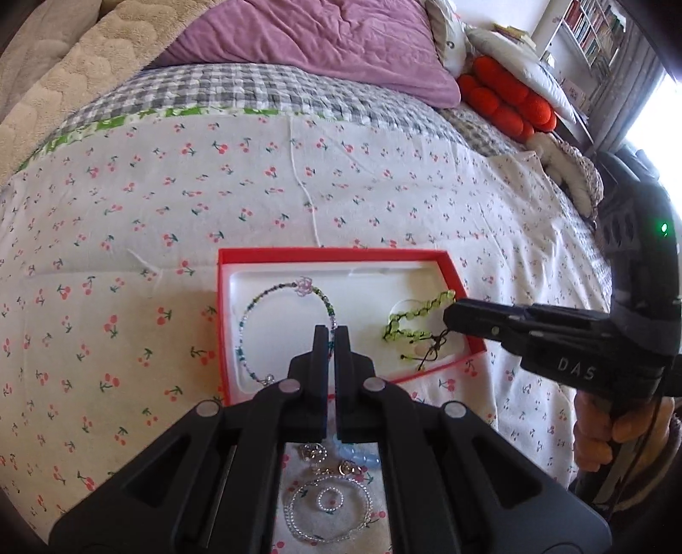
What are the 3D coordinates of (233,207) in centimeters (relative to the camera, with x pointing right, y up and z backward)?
(-8.3, 5.3, -21.1)

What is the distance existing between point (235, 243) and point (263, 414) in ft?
0.55

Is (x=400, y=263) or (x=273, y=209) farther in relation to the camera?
(x=273, y=209)

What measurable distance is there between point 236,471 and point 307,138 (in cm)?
31.5

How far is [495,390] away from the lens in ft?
0.67

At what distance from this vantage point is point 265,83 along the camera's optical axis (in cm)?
29.8

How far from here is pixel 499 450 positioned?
4.4 cm

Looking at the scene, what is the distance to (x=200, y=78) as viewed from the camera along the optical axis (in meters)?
0.27

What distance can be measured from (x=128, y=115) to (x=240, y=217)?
0.21 metres

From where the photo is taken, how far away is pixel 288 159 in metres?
0.28

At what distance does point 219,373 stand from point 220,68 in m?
0.43

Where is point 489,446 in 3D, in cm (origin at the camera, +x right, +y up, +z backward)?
(4.2, -4.7, -4.8)

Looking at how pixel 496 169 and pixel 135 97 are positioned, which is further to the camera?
pixel 496 169

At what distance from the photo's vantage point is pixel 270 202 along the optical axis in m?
0.23

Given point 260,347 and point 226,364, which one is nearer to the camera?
point 226,364

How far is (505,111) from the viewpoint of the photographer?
0.61m

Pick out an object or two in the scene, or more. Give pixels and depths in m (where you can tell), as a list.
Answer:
- silver bead bracelet (328, 509)
- thin multicolour bead necklace (255, 302)
- red box (239, 255): 0.152 m

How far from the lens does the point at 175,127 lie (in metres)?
0.22
